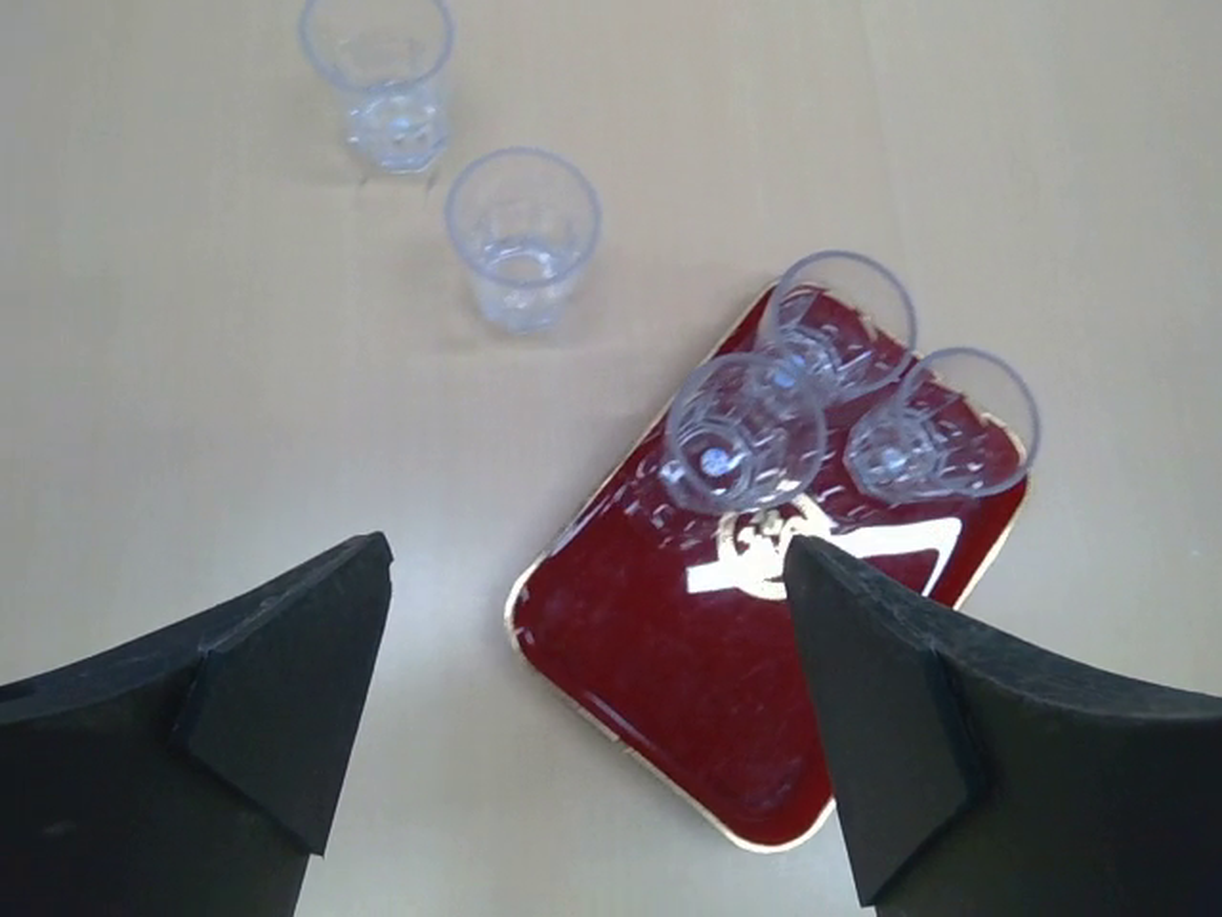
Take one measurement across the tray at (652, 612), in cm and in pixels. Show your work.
True size ≈ 19.9 cm
Edges: (635, 756), (864, 399)
Size in the image = √((864 − 635)² + (756 − 399)²) = 424 px
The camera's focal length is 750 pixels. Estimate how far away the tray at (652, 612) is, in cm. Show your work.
Depth = focal length × true size ÷ size in the image = 750 × 19.9 ÷ 424 = 35.2 cm
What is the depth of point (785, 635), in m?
0.350
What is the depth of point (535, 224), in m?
0.379
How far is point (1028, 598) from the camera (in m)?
0.371
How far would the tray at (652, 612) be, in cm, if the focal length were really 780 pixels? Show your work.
Depth = focal length × true size ÷ size in the image = 780 × 19.9 ÷ 424 = 36.6 cm
